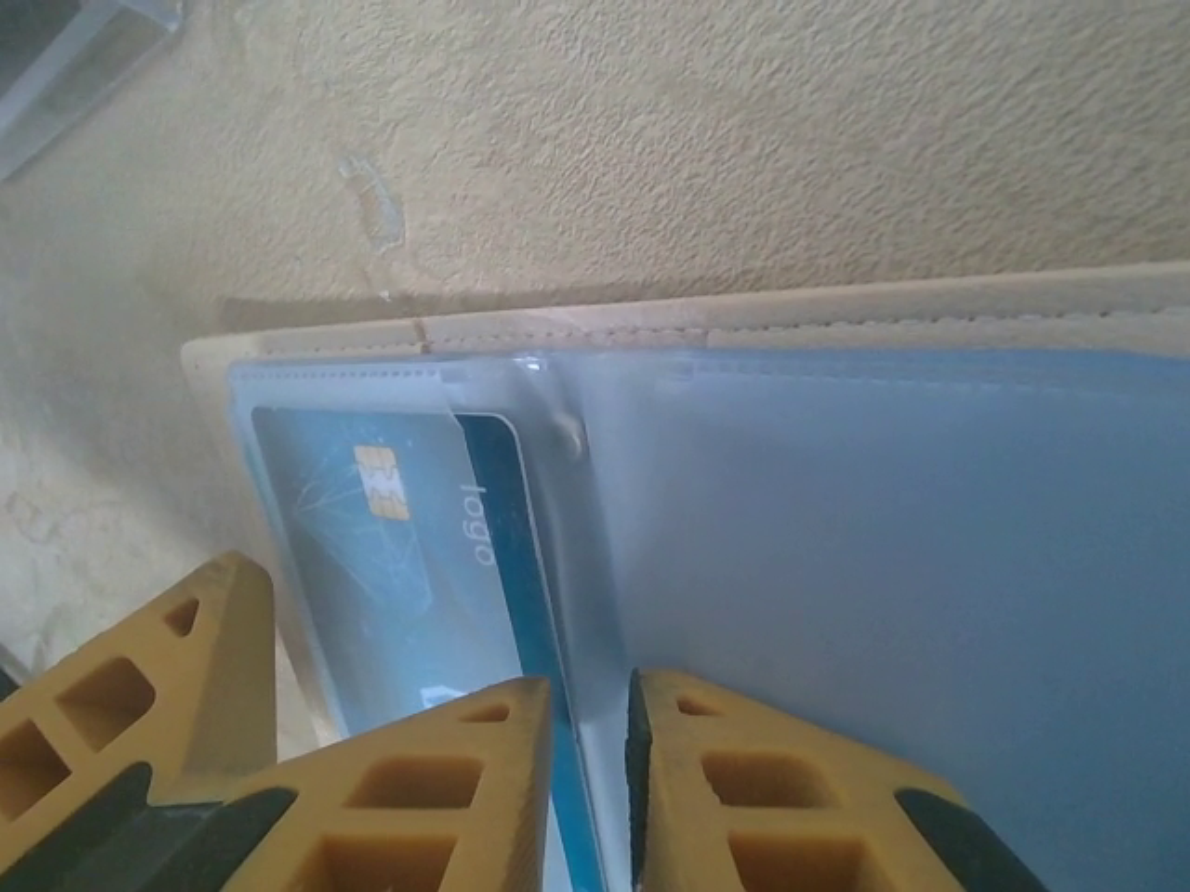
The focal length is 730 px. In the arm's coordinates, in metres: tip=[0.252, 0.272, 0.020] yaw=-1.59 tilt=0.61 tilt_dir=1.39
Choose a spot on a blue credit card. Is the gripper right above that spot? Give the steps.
Blue credit card: at (402, 515)
Where the gripper would land: (618, 683)
Gap right in the picture: about -0.032 m
Gap up in the picture: about 0.019 m
Picture right, in the arm's axes = (cos(yaw), sin(yaw)) = (cos(-1.59), sin(-1.59)) = (-0.019, -1.000)
Picture up, in the arm's axes = (-sin(yaw), cos(yaw)) = (1.000, -0.019)
Move = gap right * picture right + gap up * picture up = -0.032 * (-0.019, -1.000) + 0.019 * (1.000, -0.019) = (0.020, 0.032) m
Target = tip + move = (0.252, 0.272) + (0.020, 0.032) = (0.272, 0.304) m
Length of the move = sqrt(0.020^2 + 0.032^2) = 0.038 m
Lined up (within 0.02 m)? 0.038 >= 0.02, so no
